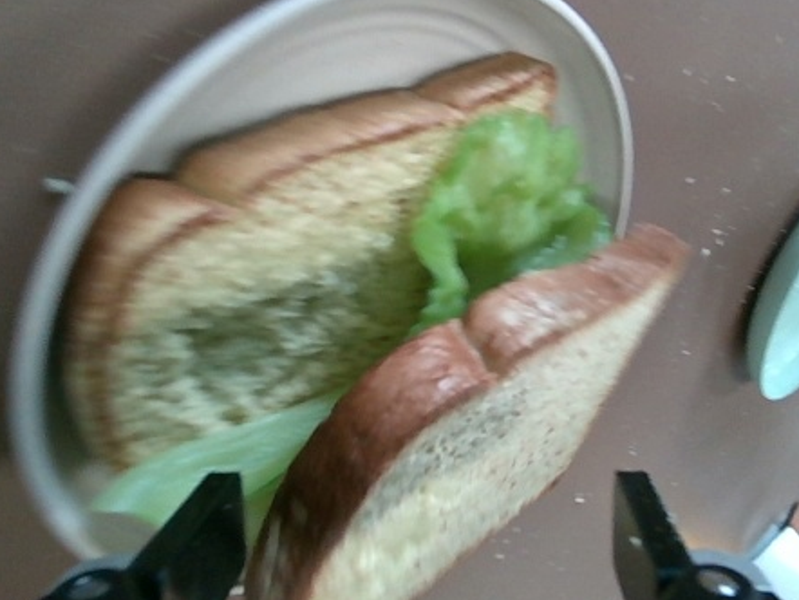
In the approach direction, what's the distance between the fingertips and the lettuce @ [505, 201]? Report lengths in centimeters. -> 4.1 centimeters
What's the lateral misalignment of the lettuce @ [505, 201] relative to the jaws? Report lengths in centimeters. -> Right 1.9 centimeters
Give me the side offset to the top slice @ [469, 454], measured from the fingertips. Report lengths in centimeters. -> Right 0.9 centimeters
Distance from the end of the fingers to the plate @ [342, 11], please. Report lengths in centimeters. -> 11.5 centimeters
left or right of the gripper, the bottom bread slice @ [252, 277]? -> Left
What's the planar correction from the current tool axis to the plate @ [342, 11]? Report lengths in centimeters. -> Left 2.1 centimeters, up 11.3 centimeters
